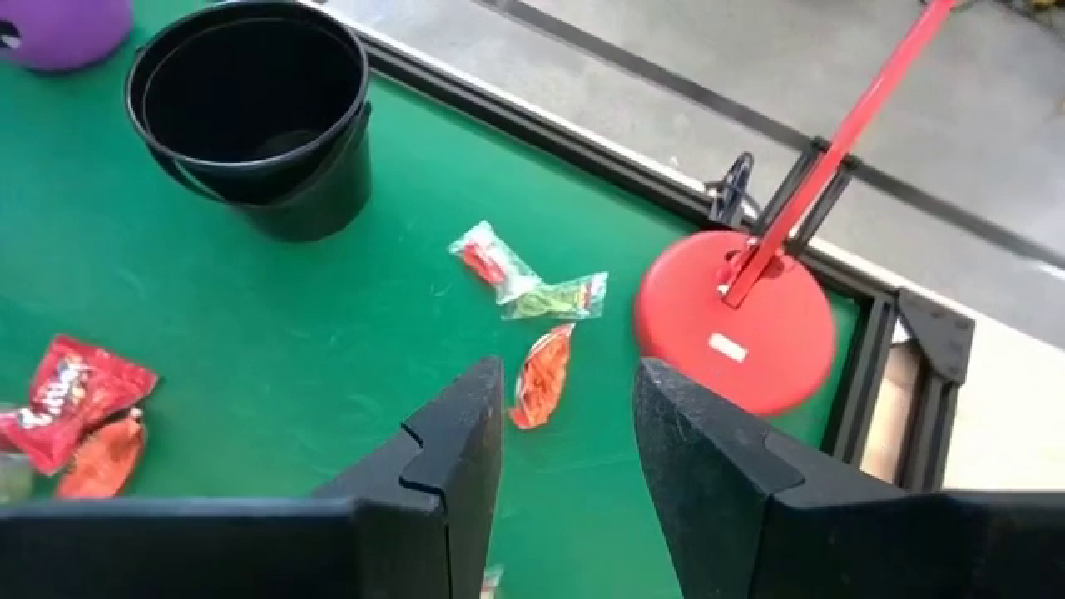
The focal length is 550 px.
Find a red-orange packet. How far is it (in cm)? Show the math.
Location: (541, 376)
Endpoints: (529, 429), (554, 329)
Size in pixels = √((554 - 529)² + (429 - 329)²) = 103 px
Real size ≈ 7.2 cm
Distance from the camera = focal length × real size / size in pixels = 550 × 7.2 / 103 = 38.4 cm
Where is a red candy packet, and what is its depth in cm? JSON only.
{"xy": [90, 383], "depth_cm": 35.4}
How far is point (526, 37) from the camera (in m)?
1.72
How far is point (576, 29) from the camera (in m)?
1.75
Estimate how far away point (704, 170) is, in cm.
153.7
